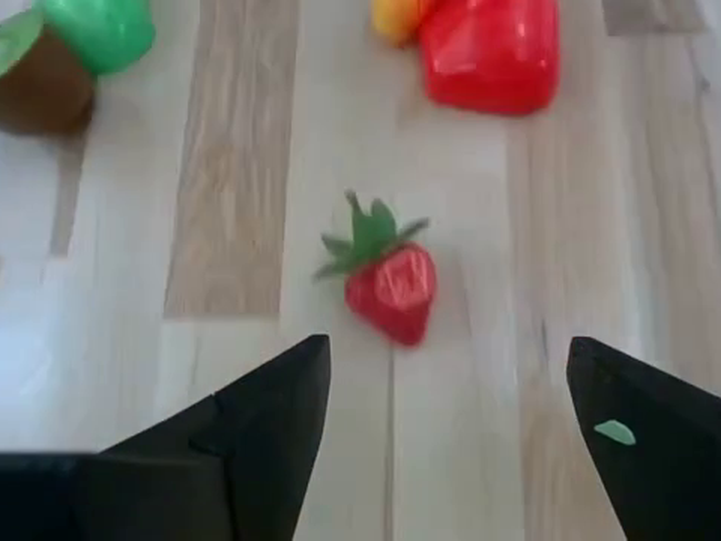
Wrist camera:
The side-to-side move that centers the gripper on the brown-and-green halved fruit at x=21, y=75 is 150 millimeters left.
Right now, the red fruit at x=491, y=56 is 121 millimeters from the gripper tips.
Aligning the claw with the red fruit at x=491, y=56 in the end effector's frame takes 21 millimeters right and 67 millimeters up.
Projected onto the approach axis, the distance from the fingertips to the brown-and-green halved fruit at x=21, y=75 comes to 94 millimeters.
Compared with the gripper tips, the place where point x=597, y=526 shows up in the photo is lower.
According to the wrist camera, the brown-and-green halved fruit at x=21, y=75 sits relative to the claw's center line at 61 millimeters up.
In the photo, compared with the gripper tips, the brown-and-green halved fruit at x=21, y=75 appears higher.
